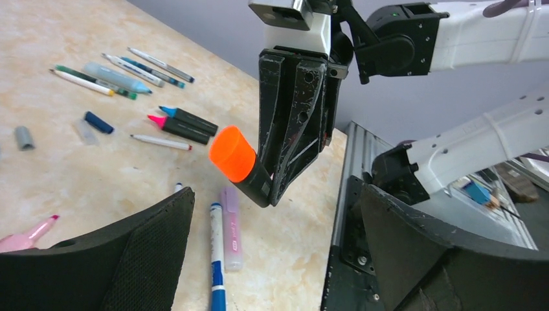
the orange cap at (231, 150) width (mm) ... 24
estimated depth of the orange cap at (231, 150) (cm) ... 16.8
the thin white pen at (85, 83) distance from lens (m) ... 0.419
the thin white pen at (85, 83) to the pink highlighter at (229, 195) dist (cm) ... 28.0
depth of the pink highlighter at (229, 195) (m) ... 0.393
